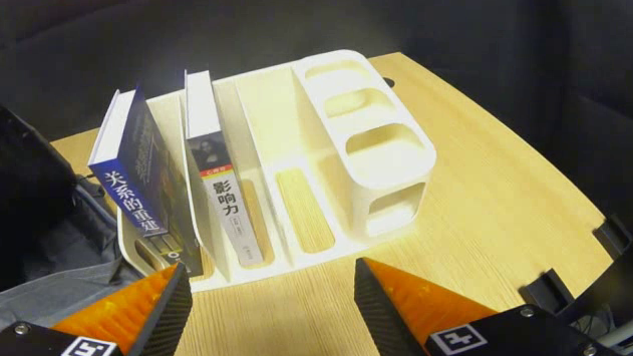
1. Judge whether pixel [447, 304] lies more than 80 mm away from the camera. Yes or no?
yes
2. What's the straight distance from pixel [268, 108] over to pixel [122, 182], in millimeters?
257
3. How far from the camera would you say pixel [268, 108] is, in millimeters?
449
4. Checking: how far is pixel [389, 42] from pixel [466, 229], in millimeters?
621
